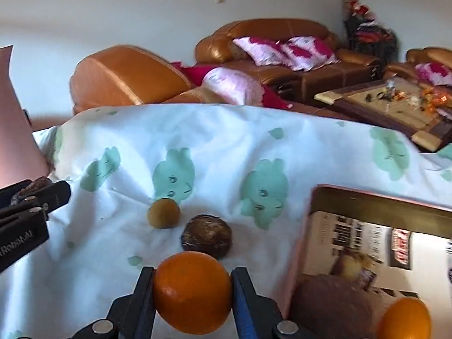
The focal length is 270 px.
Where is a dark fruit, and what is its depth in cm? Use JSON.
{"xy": [207, 234], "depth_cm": 21.0}
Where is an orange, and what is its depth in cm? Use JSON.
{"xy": [192, 286], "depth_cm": 10.2}
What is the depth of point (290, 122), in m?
0.245
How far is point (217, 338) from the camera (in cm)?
16.0
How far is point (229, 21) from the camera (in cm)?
235.6
